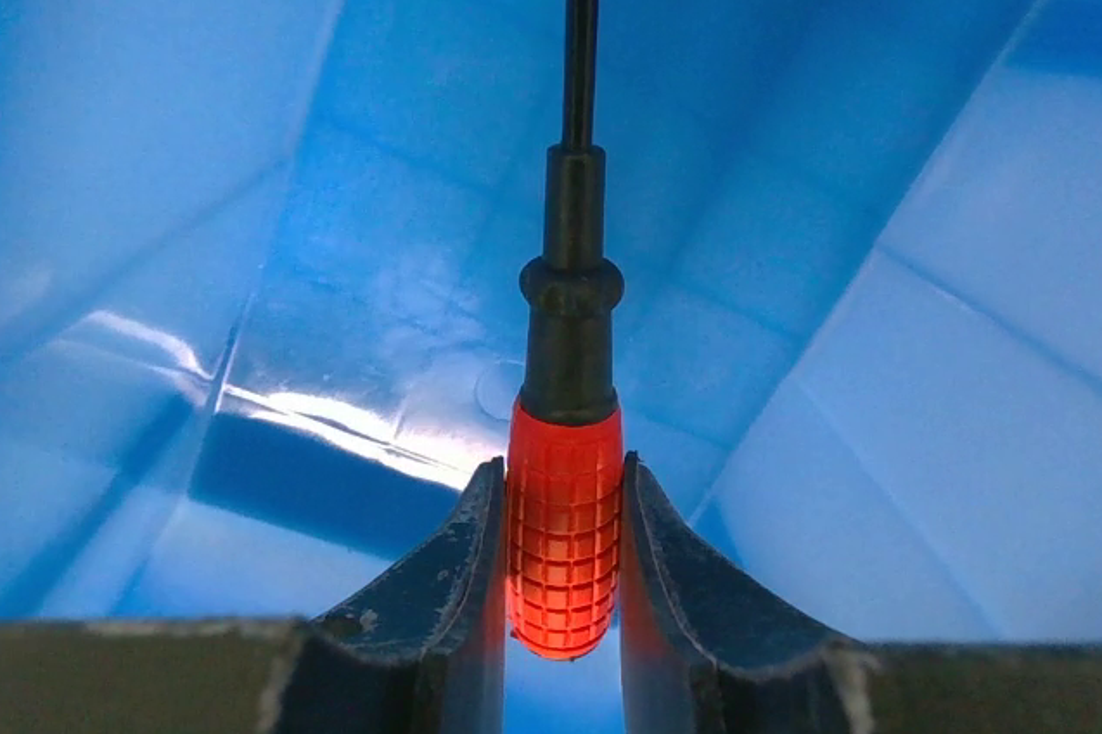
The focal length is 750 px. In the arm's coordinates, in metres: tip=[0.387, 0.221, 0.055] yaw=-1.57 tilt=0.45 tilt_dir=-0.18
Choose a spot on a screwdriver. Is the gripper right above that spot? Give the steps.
Screwdriver: pixel (564, 530)
Spot straight below the gripper: (567, 479)
Offset right in the picture ≈ -0.003 m
Offset up in the picture ≈ 0.003 m
Picture right, in the arm's axes = (cos(yaw), sin(yaw)) = (cos(-1.57), sin(-1.57)) = (0.001, -1.000)
Picture up, in the arm's axes = (-sin(yaw), cos(yaw)) = (1.000, 0.001)
Move = offset right · picture right + offset up · picture up = -0.003 · (0.001, -1.000) + 0.003 · (1.000, 0.001) = (0.003, 0.003) m
Goal = tip + move = (0.387, 0.221) + (0.003, 0.003) = (0.390, 0.224) m
Distance to move = √(0.003² + 0.003²) = 0.004 m
Lined up (within 0.02 m)? 0.004 < 0.02, so yes
